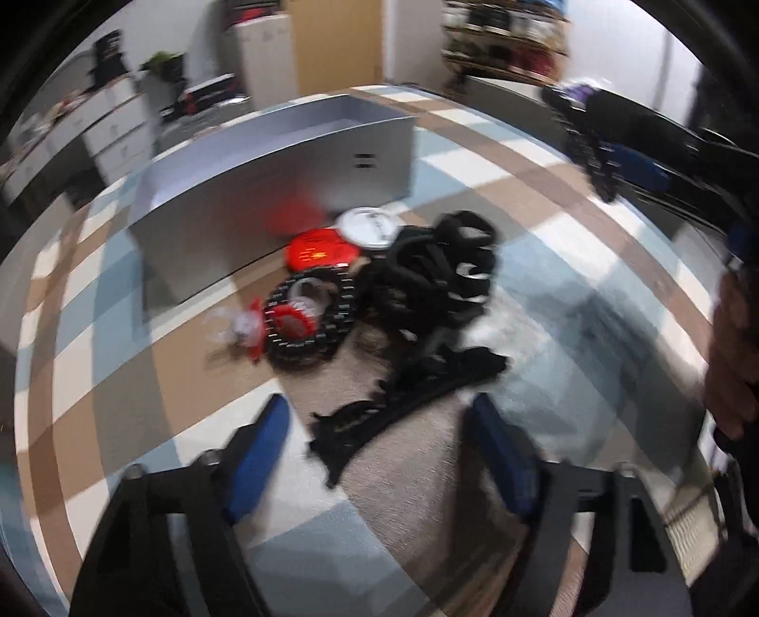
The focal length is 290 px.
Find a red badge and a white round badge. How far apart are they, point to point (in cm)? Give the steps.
Red badge: pixel (320, 250), depth ~ 16.1 cm
White round badge: pixel (369, 228), depth ~ 17.3 cm
Offset in the image plane ~ 3.2 cm
Depth offset = 17.3 - 16.1 = 1.2 cm
Straight-line distance = sqrt(offset in the image plane**2 + depth offset**2) = sqrt(3.2**2 + 1.2**2) = 3.4 cm
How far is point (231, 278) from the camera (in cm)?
16.0
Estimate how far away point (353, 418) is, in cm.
10.9
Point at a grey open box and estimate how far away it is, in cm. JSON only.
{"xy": [271, 190], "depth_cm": 13.9}
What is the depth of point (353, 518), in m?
0.10
